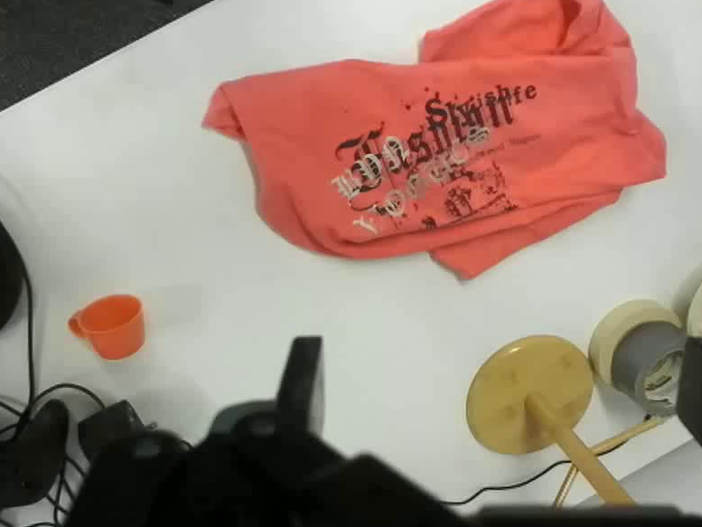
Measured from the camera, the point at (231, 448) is 4.4 in away.
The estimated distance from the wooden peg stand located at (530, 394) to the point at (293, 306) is 12.2 in.
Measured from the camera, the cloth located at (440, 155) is 25.8 in away.
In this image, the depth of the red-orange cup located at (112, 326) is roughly 25.0 in.
